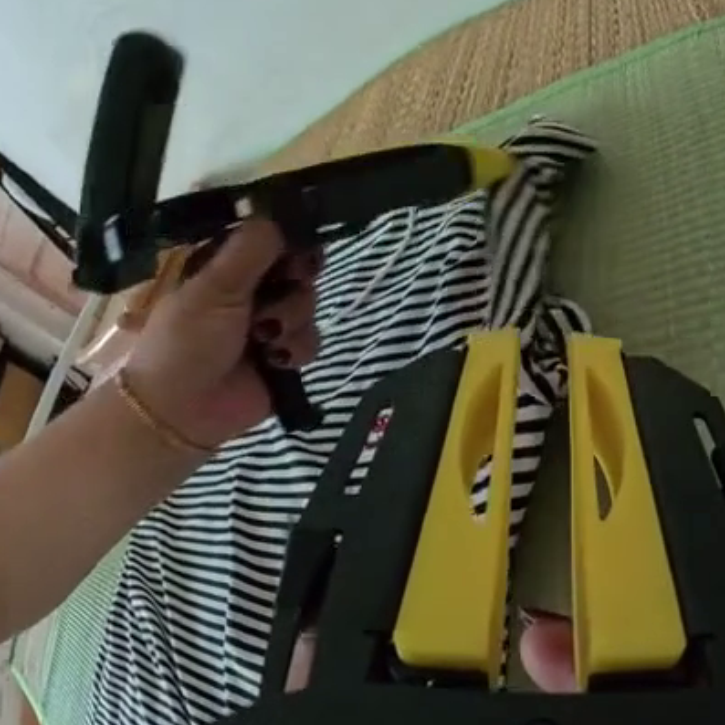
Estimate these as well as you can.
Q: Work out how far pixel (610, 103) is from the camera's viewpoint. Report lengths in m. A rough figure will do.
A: Roughly 0.35m
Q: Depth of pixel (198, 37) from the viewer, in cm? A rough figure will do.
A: Roughly 85cm
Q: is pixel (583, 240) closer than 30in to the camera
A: Yes
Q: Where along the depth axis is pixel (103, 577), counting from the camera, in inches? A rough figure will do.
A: Roughly 27in
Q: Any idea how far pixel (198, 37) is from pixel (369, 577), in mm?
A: Roughly 1044mm
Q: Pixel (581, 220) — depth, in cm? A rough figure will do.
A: Roughly 31cm
